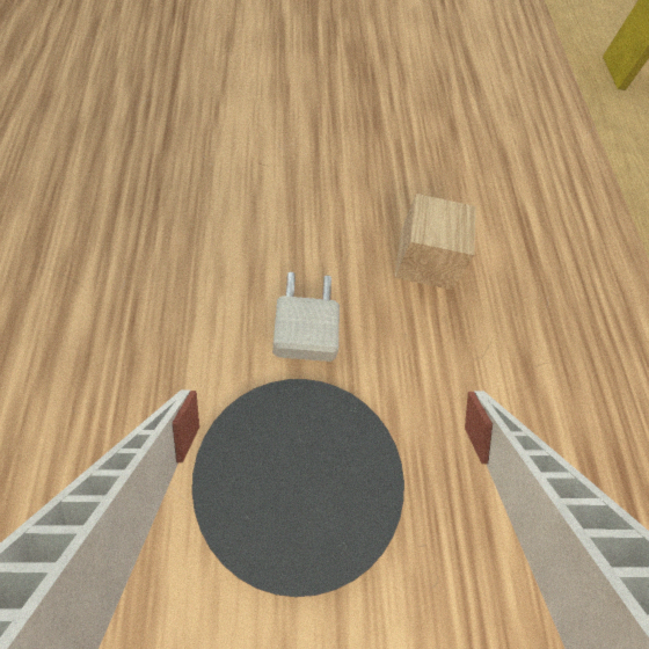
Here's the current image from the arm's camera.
How far into the scene is the coaster seen at column 298, row 488, counting from the camera in centimeters?
I'd say 22.3 centimetres.
What's the depth of the charger seen at column 306, row 325 in this frame in centimeters?
Looks like 25.0 centimetres.
Find how much deeper the spot at column 34, row 29 is than the block seen at column 436, row 241 in this image. (in centimeters)
8.9 centimetres.
How far from the camera would you say the spot at column 465, row 480 is in centimeters?
Depth: 23.8 centimetres.
The spot at column 545, row 220 — depth in centimeters?
Somewhere near 32.1 centimetres.
